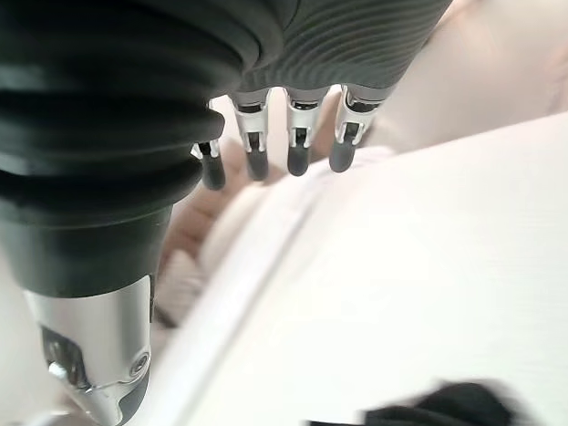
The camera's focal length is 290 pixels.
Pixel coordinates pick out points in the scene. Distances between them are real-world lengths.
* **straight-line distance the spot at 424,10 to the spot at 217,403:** 34.4in
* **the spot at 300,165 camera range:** 7.1in
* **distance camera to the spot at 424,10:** 2.7in
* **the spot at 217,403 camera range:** 28.5in
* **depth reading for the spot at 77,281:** 2.2in
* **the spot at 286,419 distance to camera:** 19.2in
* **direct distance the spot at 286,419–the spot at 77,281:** 21.8in
